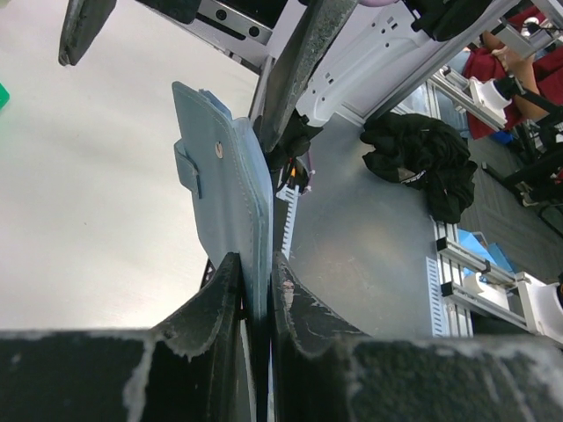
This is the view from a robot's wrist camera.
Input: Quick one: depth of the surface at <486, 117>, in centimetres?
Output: 140.4 centimetres
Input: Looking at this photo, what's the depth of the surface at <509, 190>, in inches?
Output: 139.2 inches
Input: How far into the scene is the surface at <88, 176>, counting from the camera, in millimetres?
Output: 507 millimetres
